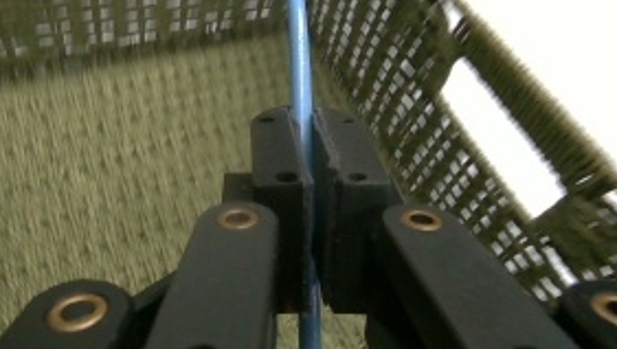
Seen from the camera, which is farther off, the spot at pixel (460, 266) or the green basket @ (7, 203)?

Of the spot at pixel (460, 266) and the green basket @ (7, 203), the one farther from the camera is the green basket @ (7, 203).

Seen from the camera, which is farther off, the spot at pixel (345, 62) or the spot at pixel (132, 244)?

Of the spot at pixel (345, 62) and the spot at pixel (132, 244), the one farther from the camera is the spot at pixel (345, 62).

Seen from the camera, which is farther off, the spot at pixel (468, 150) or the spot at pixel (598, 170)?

Of the spot at pixel (468, 150) and the spot at pixel (598, 170), the one farther from the camera is the spot at pixel (468, 150).

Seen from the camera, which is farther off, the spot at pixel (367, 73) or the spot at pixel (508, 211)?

Of the spot at pixel (367, 73) and the spot at pixel (508, 211), the one farther from the camera is the spot at pixel (367, 73).

